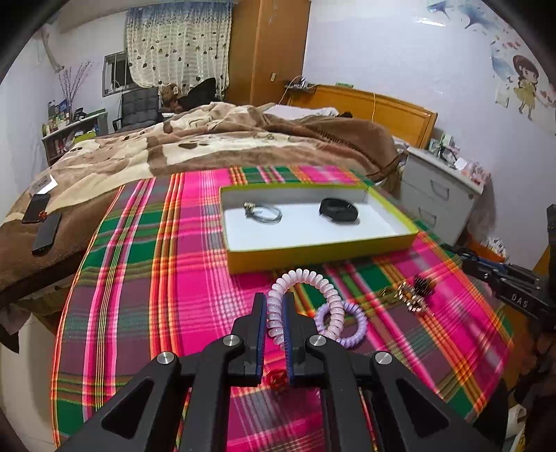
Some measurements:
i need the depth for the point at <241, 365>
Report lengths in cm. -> 6.7 cm
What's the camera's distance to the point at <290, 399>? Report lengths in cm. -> 13.3 cm
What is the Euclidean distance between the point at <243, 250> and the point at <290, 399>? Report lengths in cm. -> 14.2 cm
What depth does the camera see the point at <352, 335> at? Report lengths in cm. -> 18.1 cm
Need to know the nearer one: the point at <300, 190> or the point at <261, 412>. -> The point at <261, 412>
